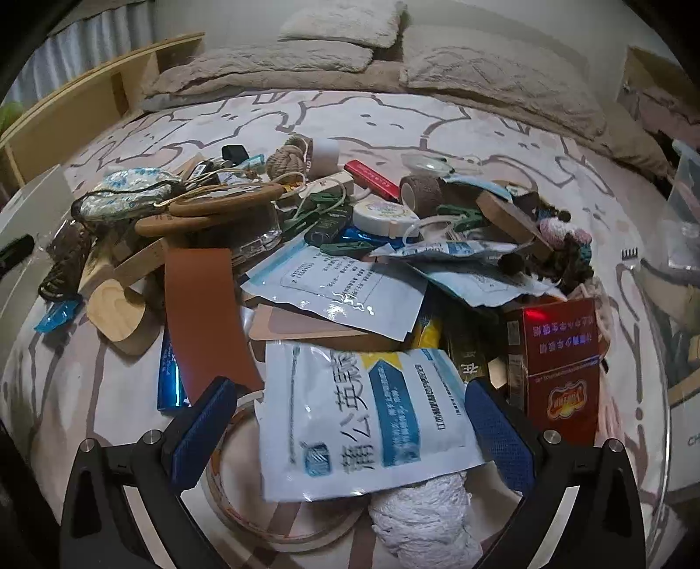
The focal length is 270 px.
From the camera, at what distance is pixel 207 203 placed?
155 mm

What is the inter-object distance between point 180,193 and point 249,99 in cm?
55.6

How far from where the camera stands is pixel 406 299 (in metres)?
0.140

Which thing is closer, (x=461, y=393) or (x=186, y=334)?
(x=461, y=393)

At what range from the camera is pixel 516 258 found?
151 mm

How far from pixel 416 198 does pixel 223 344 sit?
187mm

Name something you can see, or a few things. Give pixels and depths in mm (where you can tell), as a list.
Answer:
- brown leather strip (203, 315): 140 mm
- white-and-blue medicine sachet (367, 420): 88 mm
- wooden hoop (245, 517)
- white yarn ball (424, 517): 74 mm
- red box (559, 358): 101 mm

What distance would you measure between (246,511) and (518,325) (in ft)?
0.541

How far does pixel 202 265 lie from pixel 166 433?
0.367ft

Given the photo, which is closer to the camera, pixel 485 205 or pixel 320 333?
pixel 320 333

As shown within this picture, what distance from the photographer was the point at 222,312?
0.147 metres

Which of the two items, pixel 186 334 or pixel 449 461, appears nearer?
pixel 449 461

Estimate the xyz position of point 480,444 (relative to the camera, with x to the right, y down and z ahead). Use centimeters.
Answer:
(5.0, 5.5, 8.6)

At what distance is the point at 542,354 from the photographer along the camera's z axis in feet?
0.337

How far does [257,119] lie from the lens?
0.423m

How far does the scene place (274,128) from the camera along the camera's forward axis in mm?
381

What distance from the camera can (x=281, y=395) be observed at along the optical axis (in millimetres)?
97

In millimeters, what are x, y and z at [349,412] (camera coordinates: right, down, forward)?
(-1, 39, 90)
